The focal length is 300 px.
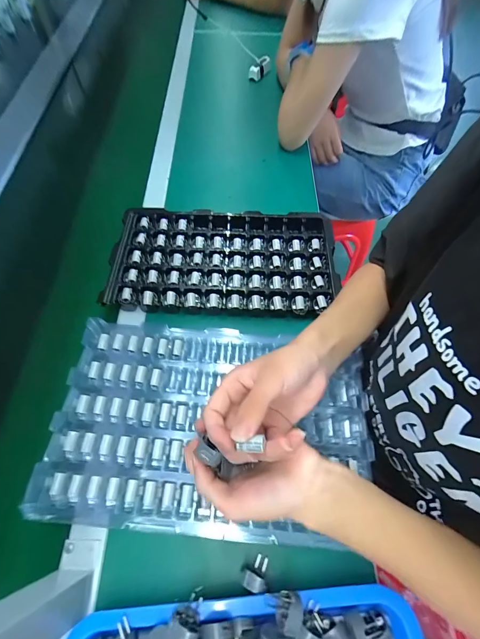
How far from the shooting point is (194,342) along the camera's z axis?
0.40 metres

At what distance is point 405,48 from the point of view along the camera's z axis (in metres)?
0.52

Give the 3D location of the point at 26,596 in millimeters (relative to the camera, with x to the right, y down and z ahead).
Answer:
(-179, 232, 239)

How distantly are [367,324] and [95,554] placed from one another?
1.306ft

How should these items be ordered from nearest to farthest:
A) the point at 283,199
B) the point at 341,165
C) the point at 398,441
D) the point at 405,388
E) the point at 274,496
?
1. the point at 274,496
2. the point at 405,388
3. the point at 398,441
4. the point at 341,165
5. the point at 283,199

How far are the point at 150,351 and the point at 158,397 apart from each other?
6.5 cm

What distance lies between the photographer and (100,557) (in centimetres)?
31.3

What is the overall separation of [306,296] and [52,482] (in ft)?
1.30

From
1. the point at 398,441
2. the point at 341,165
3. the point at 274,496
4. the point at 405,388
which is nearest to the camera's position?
the point at 274,496

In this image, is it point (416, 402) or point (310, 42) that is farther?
point (310, 42)

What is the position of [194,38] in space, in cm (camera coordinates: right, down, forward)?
(-12.1, -74.2, 79.6)

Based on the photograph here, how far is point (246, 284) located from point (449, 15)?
0.60 meters

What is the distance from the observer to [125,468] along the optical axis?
1.052ft

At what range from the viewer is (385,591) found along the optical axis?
28.7cm

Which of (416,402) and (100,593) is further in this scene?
(100,593)

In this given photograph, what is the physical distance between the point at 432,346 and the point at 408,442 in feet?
0.36

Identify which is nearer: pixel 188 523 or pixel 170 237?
pixel 188 523

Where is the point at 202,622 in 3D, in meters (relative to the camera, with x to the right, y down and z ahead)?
(-0.035, 0.283, 0.270)

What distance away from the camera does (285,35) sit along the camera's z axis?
0.69m

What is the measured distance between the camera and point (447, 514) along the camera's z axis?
0.910 ft

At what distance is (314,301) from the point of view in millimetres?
460

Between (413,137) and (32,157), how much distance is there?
1.08 metres

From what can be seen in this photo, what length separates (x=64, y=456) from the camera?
0.32m
